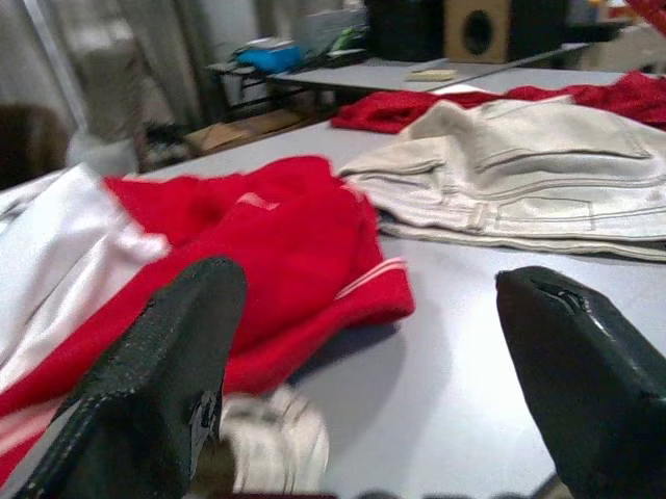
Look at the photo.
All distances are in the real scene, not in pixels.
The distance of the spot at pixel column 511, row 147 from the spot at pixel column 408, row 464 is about 331 millimeters.
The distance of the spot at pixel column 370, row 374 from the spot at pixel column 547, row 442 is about 185 millimeters.
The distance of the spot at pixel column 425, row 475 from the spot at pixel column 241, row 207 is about 196 millimeters.
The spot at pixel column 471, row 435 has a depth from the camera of 217 millimeters.
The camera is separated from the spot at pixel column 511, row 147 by 422 millimeters.
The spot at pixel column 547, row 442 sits 81 millimeters from the camera.
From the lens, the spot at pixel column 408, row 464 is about 209 millimeters away.
